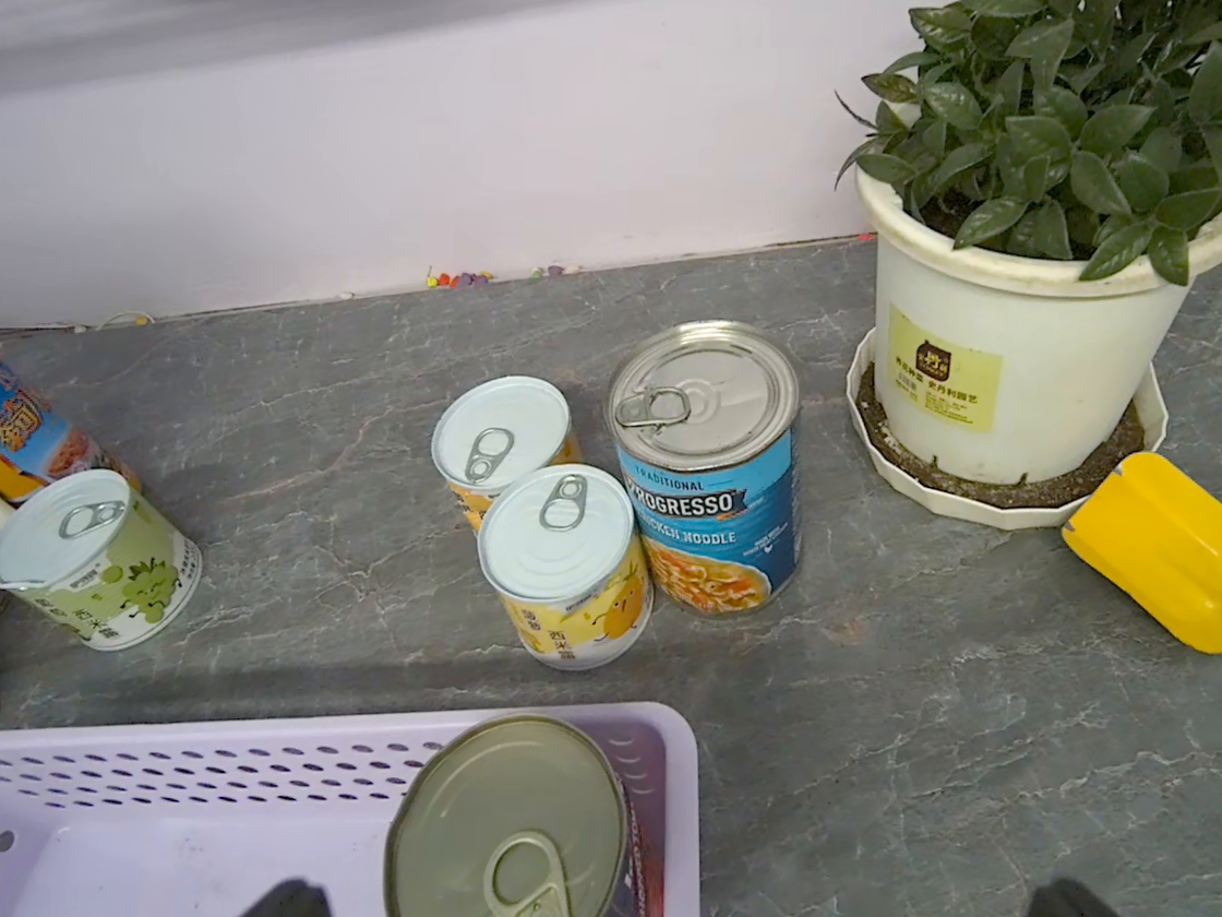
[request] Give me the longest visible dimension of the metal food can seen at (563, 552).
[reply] Roughly 94 millimeters.
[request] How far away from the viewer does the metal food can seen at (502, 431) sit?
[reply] Roughly 390 millimeters.
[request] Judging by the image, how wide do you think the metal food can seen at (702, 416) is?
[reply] Roughly 73 millimeters.
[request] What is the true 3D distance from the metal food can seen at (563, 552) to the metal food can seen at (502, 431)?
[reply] Roughly 86 millimeters.
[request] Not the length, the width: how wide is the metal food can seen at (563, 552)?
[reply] Roughly 66 millimeters.
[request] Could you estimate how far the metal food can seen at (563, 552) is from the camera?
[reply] Roughly 340 millimeters.
